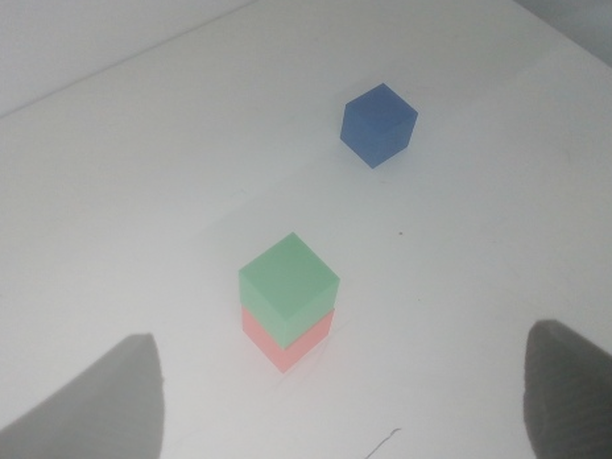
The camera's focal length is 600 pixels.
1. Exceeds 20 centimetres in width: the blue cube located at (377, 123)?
No.
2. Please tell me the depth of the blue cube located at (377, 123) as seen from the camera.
Around 57.2 centimetres.
